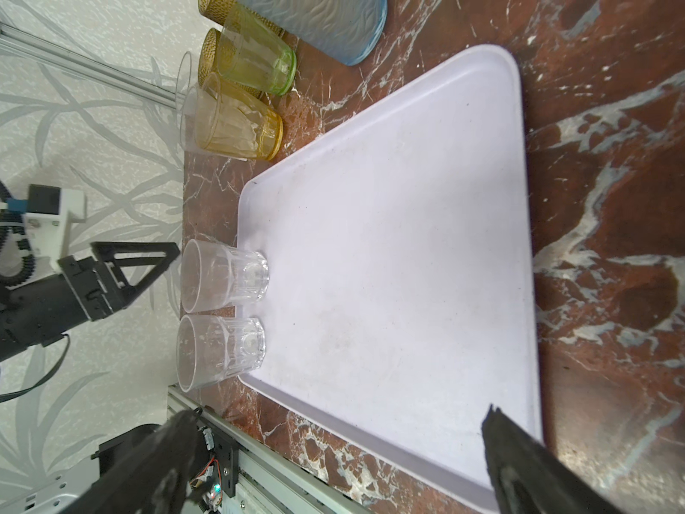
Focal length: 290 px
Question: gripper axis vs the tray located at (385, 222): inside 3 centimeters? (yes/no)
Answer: No.

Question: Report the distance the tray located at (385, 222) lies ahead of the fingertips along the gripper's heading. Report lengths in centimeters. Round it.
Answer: 17 centimeters.

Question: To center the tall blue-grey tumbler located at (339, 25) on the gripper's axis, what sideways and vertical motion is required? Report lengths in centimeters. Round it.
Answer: Right by 1 centimeter; up by 14 centimeters.

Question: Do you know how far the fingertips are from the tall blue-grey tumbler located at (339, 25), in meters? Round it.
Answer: 0.28 meters.

